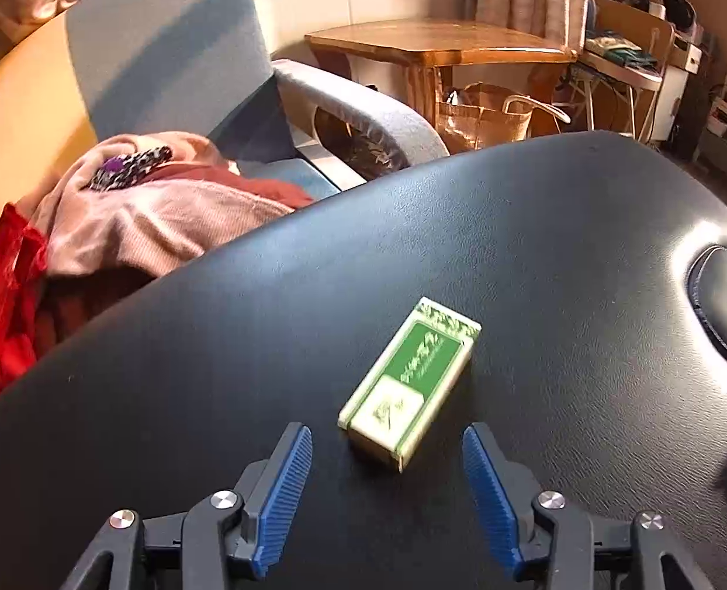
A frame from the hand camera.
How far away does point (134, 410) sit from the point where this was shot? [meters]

Point (134, 410) sits about 0.179 m away.

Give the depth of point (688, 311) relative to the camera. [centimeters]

Estimated at 18.2 cm.

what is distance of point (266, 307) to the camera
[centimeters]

It's roughly 21.5 cm from the lens.

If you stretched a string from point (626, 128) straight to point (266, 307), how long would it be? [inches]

Best guess: 70.9 in.

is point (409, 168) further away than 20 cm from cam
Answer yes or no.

yes

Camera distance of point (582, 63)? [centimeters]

98.0 cm, roughly.

